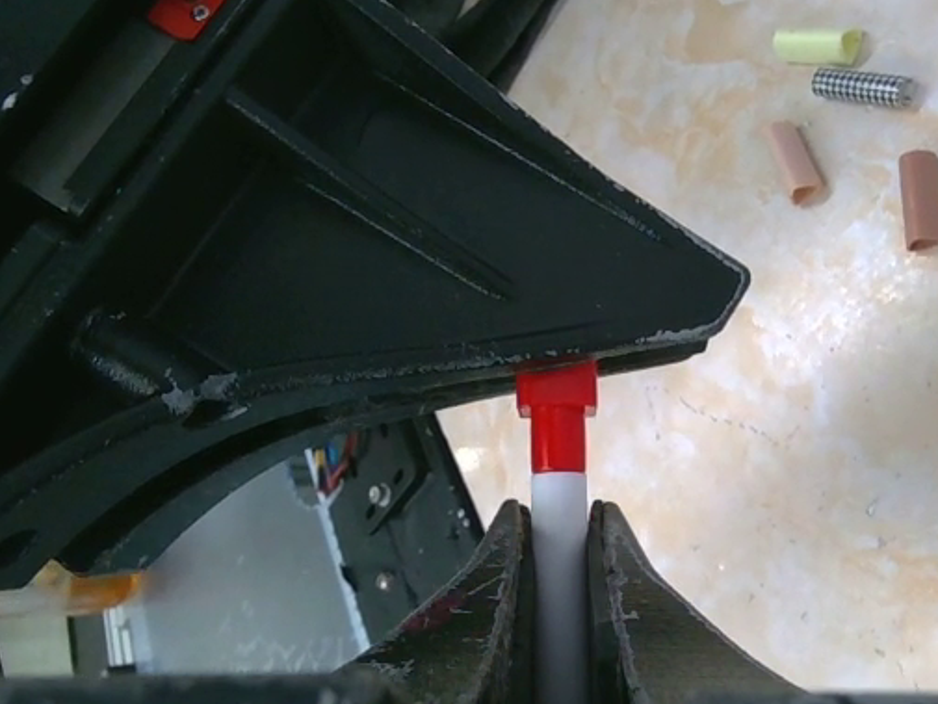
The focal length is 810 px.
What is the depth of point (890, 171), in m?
0.271
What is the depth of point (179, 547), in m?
0.693
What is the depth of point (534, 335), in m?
0.121
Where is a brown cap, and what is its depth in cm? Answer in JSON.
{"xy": [927, 208], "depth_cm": 25.4}
